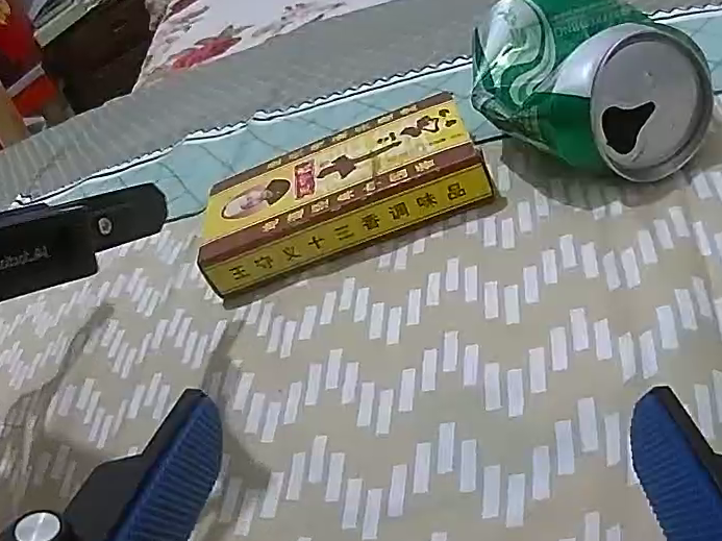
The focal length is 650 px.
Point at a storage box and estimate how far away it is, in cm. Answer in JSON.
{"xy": [411, 167], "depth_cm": 24.8}
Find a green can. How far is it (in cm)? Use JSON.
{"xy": [583, 77], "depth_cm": 20.8}
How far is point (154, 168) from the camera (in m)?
0.39
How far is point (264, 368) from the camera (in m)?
0.23
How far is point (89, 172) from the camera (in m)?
0.44
